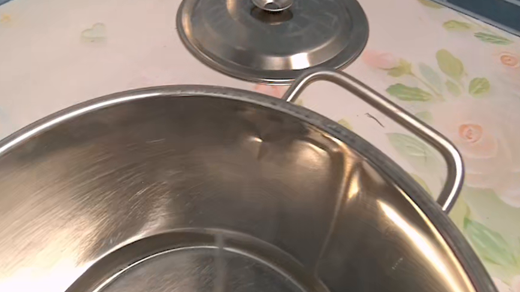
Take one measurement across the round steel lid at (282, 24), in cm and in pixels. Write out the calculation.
Physical size ~ 25.8 cm
Edge pixels: (179, 10), (367, 37)
Size in the image = sqrt((367 - 179)**2 + (37 - 10)**2) = 190 px
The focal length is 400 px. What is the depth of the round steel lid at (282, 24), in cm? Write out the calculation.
Depth = focal length * physical size / size in the image = 400 * 25.8 / 190 = 54.3 cm
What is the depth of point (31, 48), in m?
0.521
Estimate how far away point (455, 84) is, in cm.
48.1
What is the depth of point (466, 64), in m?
0.503
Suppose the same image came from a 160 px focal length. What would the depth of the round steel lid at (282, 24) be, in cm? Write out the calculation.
Depth = focal length * physical size / size in the image = 160 * 25.8 / 190 = 21.7 cm
